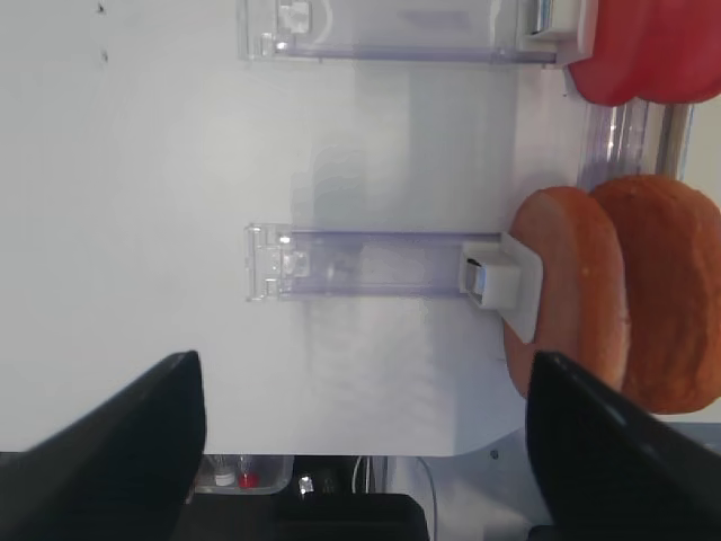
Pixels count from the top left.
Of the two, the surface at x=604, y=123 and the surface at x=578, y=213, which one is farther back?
surface at x=604, y=123

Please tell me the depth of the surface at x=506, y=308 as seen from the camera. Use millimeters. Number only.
247

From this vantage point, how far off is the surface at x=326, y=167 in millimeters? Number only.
269

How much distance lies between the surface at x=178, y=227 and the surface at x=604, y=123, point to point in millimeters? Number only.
214

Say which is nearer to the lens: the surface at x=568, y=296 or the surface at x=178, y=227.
surface at x=568, y=296

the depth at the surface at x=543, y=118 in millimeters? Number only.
268

